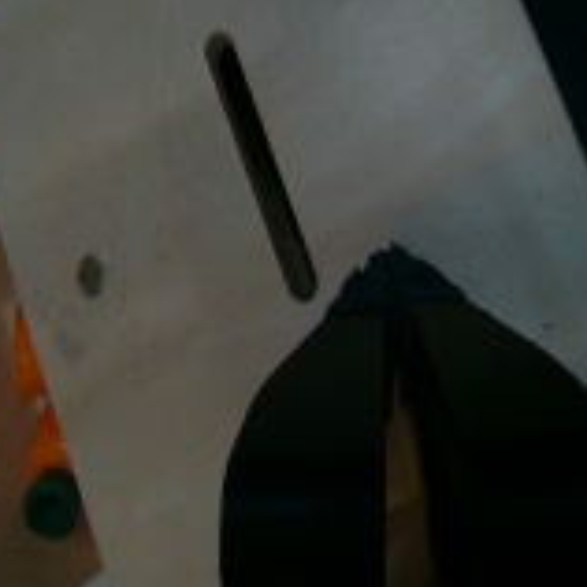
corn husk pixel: corn husk not visible
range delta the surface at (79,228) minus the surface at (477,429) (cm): 5.3
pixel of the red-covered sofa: not found
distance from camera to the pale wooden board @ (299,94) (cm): 11.8
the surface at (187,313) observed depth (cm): 12.5
